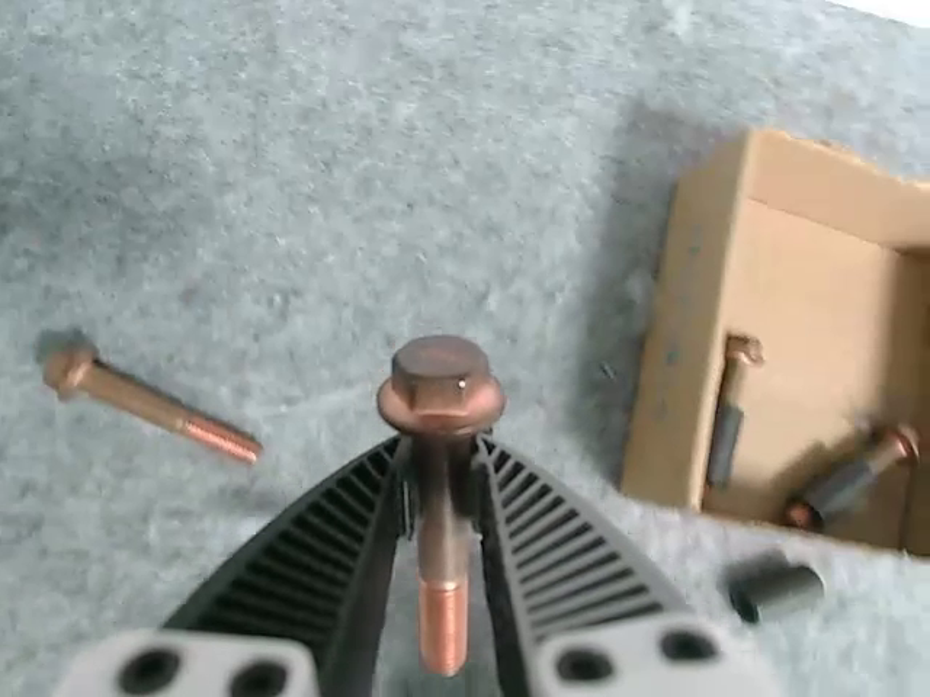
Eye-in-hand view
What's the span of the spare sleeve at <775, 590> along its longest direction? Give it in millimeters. I'd say 37 millimeters.
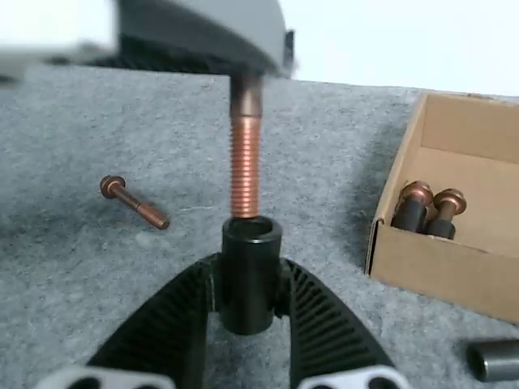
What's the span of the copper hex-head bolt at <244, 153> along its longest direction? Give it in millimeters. I'd say 42 millimeters.
